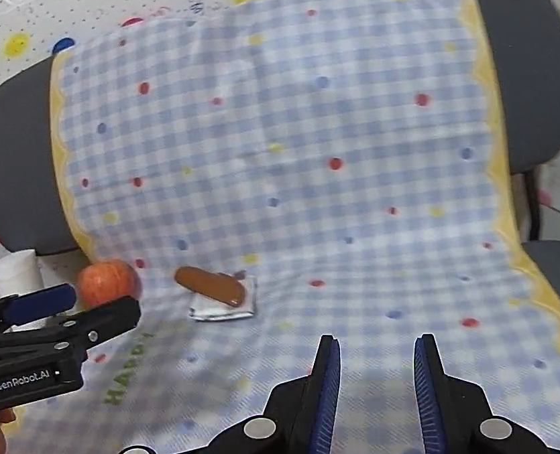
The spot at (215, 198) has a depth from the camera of 509 mm.
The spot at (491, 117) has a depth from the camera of 443 mm.
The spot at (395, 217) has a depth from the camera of 501 mm.
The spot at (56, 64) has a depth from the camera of 508 mm.
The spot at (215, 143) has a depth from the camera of 494 mm.
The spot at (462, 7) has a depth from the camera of 429 mm.
